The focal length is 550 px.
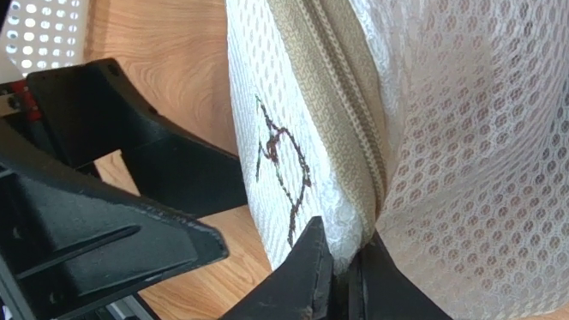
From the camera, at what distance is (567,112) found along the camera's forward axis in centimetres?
14.1

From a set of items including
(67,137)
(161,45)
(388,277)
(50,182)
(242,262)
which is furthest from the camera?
(161,45)

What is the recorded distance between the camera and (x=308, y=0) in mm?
103

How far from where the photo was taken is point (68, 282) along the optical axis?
230mm

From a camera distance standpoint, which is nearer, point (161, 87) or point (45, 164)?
point (45, 164)

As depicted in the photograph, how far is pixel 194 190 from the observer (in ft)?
1.025

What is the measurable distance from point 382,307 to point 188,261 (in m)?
0.148

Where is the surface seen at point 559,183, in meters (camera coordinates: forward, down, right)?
(0.142, 0.006, 0.074)

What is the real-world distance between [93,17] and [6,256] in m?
0.354

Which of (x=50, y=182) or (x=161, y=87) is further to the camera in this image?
(x=161, y=87)

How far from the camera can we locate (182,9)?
0.393 meters

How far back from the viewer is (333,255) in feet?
0.367

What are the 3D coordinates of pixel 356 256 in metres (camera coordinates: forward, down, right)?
(0.111, 0.019, 0.015)

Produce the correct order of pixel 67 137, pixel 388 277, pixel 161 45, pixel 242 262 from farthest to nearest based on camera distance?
pixel 161 45 → pixel 242 262 → pixel 67 137 → pixel 388 277

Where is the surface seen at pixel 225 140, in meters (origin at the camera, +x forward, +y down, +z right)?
(0.349, -0.012, -0.035)

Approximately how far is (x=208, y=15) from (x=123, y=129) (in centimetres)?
9.8

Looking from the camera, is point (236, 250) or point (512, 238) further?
point (236, 250)

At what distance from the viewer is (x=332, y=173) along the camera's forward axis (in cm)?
10.5

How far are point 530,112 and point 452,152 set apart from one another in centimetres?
2.3

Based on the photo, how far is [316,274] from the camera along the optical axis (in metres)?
0.102

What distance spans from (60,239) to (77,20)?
339mm

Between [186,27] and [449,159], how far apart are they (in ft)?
0.979

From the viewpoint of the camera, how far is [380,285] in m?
0.095
